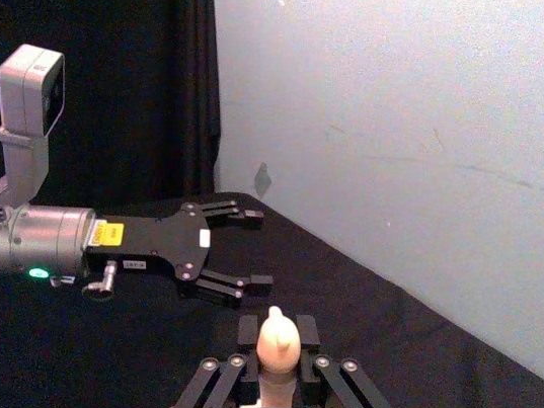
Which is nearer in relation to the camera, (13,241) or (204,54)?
(13,241)

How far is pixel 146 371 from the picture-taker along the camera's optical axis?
1.195ft

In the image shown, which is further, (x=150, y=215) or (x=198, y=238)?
(x=150, y=215)

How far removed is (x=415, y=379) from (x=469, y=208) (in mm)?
186

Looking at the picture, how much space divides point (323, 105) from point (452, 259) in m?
0.291

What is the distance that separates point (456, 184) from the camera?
1.447 ft

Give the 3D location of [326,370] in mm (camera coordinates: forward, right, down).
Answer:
(130, 18, 54)

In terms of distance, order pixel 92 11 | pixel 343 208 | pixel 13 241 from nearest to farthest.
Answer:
pixel 13 241 < pixel 343 208 < pixel 92 11

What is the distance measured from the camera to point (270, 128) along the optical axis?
29.44 inches

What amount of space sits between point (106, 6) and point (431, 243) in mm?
754

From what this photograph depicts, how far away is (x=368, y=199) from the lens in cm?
56.1

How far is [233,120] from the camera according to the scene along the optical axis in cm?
87.5

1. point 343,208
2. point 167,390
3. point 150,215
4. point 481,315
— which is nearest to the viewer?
point 167,390

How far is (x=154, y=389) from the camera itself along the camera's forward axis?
0.345 m

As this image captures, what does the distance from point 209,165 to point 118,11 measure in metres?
0.383

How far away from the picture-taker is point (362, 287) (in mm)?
521

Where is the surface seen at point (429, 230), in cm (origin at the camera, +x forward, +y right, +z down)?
(48.0, 18.6, 3.1)

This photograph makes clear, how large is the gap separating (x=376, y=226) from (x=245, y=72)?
0.429 m

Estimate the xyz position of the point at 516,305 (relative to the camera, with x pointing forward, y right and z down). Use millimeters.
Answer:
(405, 244, 101)

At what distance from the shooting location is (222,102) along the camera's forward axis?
91.0 centimetres

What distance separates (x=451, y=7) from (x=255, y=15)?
411 mm

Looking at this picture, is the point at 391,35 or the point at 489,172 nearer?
the point at 489,172

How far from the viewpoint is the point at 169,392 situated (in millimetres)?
343
